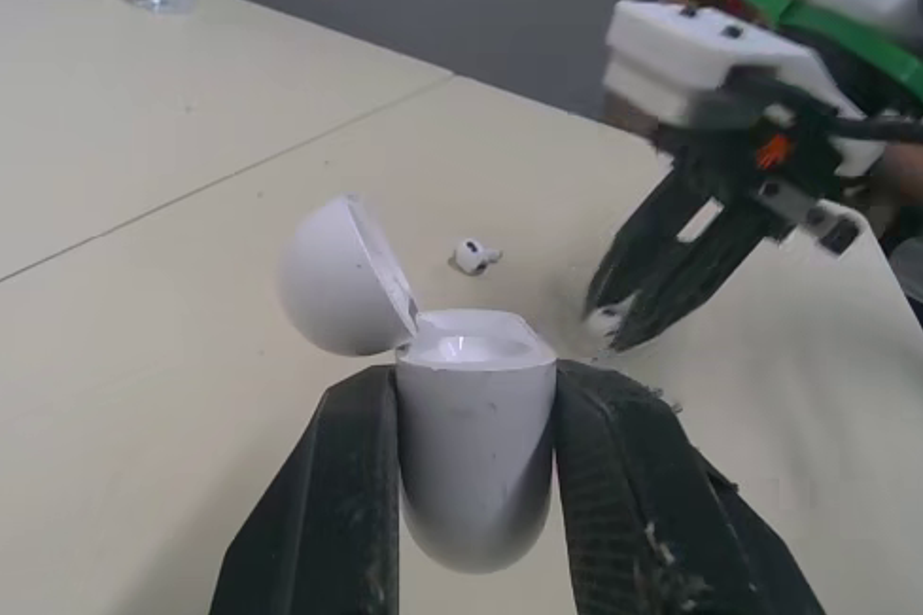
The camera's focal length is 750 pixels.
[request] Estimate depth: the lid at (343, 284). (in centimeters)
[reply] I'd say 9.1cm.
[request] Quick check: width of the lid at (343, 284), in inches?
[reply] 0.6in
